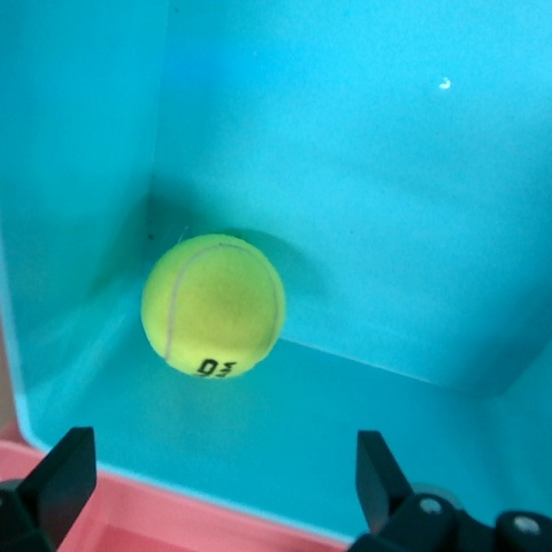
Up or down from the gripper's aim in the wrist cam: how far to the blue bin located at (349, 150) (cm)?
=> Up: 11.0cm
Does the blue bin located at (349, 150) sit on the left-hand side of the gripper in this picture?
=> No
Should the TCP slide left or right to align with the pink-red bin located at (176, 523)?
=> Left
how about the yellow-green tennis ball, up or down from the gripper's centerline in the gripper cam?
=> Up
In the wrist camera, up or down from the end effector centerline, how far is the pink-red bin located at (176, 523) (cm)?
=> Down: 20.4cm
